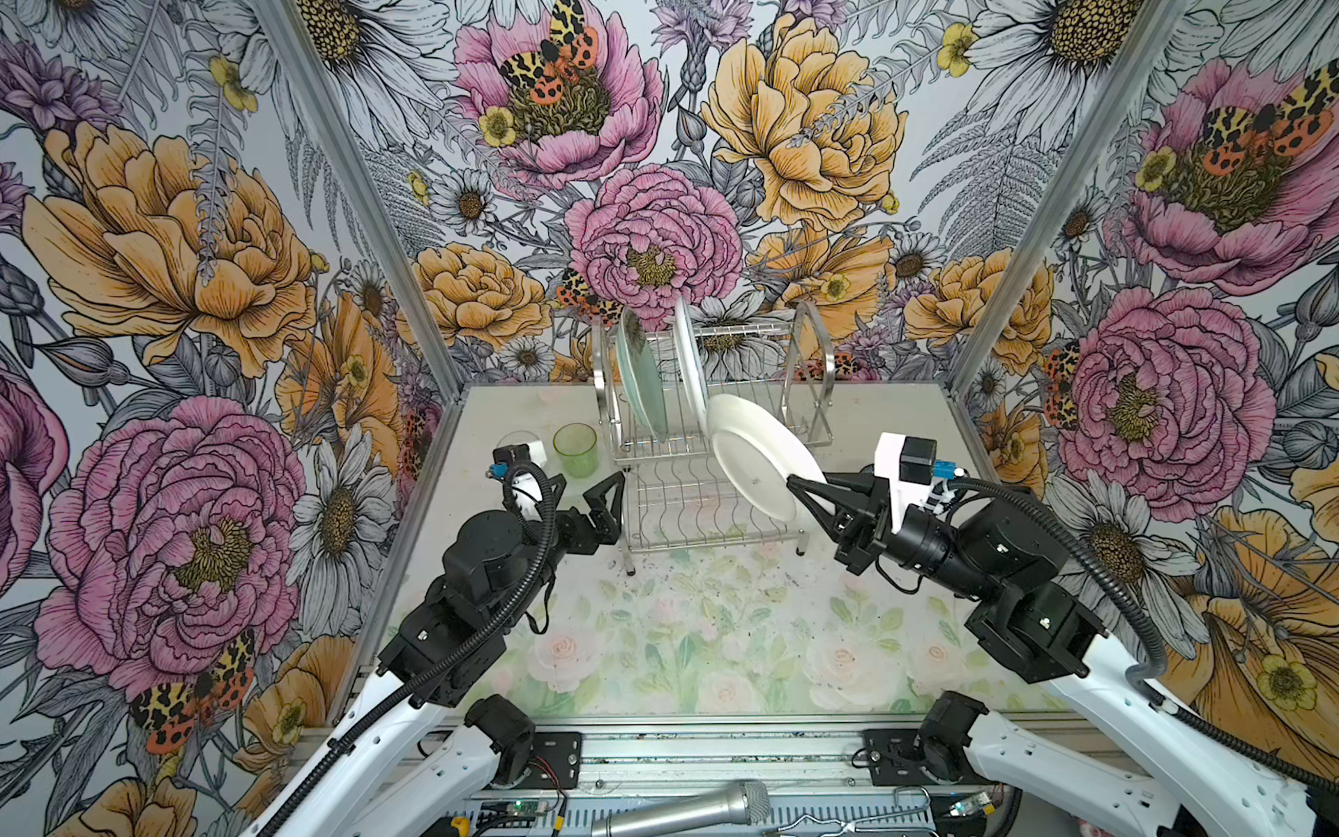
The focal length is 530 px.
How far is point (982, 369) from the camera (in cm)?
119.2
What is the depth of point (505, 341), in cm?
118.8
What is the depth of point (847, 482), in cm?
51.9
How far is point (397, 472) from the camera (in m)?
1.044
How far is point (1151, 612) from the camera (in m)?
0.768
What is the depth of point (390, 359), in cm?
102.2
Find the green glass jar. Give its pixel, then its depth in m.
(576, 443), 1.056 m
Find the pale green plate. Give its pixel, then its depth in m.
(639, 374), 0.846 m
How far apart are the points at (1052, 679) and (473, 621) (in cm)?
53.0
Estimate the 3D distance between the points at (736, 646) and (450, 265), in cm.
88.5
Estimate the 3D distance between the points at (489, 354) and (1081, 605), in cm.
114.2
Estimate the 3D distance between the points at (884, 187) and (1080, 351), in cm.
43.7
